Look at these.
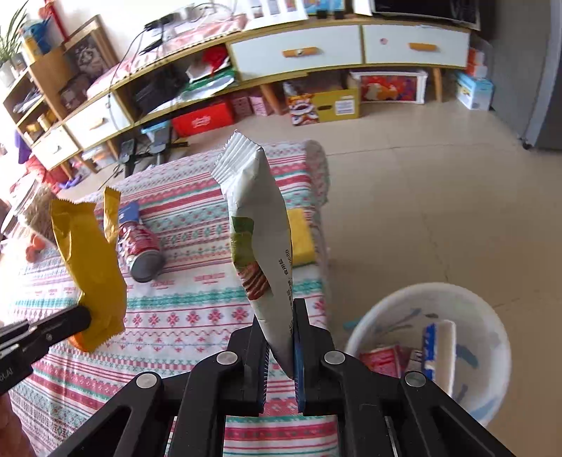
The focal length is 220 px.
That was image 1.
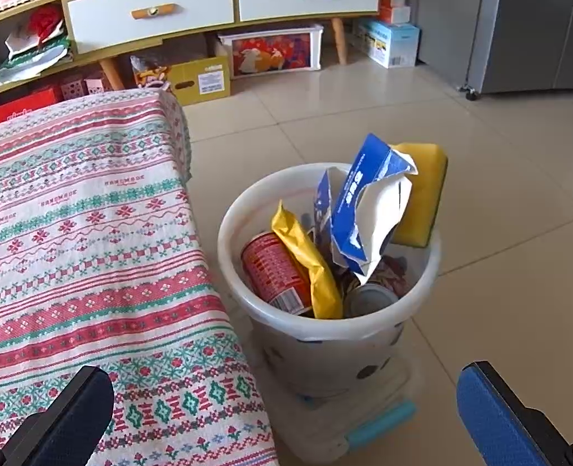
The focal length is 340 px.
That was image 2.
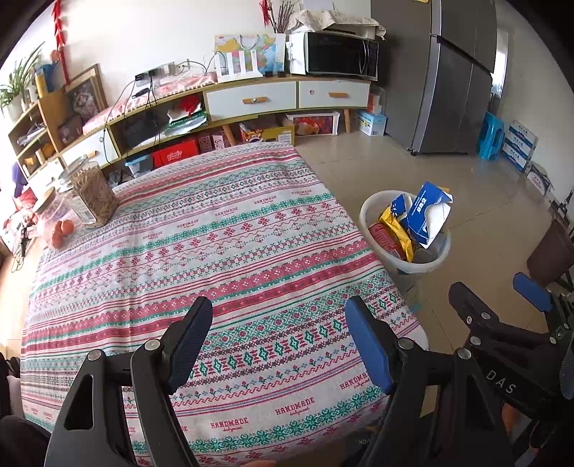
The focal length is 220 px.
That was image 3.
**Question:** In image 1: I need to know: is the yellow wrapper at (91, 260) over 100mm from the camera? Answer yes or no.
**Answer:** yes

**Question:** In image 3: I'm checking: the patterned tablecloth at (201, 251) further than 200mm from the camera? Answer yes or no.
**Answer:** yes

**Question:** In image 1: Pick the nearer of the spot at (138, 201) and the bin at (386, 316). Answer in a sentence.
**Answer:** Between the spot at (138, 201) and the bin at (386, 316), the one closer to the camera is the bin at (386, 316).

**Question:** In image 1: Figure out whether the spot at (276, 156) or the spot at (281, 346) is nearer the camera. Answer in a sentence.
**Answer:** Of the spot at (281, 346) and the spot at (276, 156), the one in front from the camera's view is the spot at (281, 346).

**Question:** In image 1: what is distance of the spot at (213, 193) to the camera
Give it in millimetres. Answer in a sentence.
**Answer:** The spot at (213, 193) appears at a camera distance of 355mm.

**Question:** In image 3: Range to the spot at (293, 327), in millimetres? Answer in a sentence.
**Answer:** The camera is separated from the spot at (293, 327) by 240mm.

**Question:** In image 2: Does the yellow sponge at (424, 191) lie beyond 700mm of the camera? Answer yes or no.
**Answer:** no

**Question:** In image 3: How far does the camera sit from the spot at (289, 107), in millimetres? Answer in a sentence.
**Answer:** The camera sees the spot at (289, 107) at a depth of 1073mm.

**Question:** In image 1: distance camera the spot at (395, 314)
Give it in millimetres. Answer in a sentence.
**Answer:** The depth at the spot at (395, 314) is 232mm.

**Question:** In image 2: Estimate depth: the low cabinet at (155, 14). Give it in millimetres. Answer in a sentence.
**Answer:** The distance from the camera to the low cabinet at (155, 14) is 981mm.

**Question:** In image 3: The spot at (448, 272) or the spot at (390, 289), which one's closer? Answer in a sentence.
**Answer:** Of the spot at (390, 289) and the spot at (448, 272), the one in front from the camera's view is the spot at (390, 289).

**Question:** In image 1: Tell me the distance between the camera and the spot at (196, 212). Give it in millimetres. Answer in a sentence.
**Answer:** The spot at (196, 212) lies at roughly 345mm from the camera.

